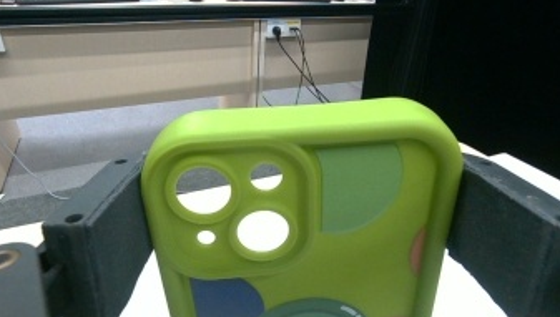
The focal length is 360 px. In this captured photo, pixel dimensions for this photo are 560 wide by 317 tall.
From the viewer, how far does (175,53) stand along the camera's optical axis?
154.5 cm

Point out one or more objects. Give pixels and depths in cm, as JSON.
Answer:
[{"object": "green phone case", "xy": [306, 226], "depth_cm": 8.8}]

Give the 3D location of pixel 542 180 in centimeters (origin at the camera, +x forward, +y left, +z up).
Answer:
(54.5, -38.8, -3.1)

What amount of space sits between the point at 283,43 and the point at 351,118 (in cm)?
167.1

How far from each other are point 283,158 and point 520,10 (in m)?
1.31

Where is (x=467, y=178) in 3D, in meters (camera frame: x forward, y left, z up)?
(0.087, -0.045, -0.005)

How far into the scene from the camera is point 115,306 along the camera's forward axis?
7.4 cm

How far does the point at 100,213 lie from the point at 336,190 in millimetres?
52

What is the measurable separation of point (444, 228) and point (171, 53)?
5.269 feet

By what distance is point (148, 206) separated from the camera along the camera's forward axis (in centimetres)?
8.5

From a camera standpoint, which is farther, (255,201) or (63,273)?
(255,201)

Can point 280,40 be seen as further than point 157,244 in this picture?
Yes

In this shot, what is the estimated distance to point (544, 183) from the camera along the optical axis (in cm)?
53.6

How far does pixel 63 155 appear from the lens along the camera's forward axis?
1.83 metres

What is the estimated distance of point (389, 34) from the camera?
137.7cm

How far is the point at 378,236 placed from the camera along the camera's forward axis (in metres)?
0.09

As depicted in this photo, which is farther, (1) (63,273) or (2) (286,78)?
(2) (286,78)

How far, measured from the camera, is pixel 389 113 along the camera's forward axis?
85mm
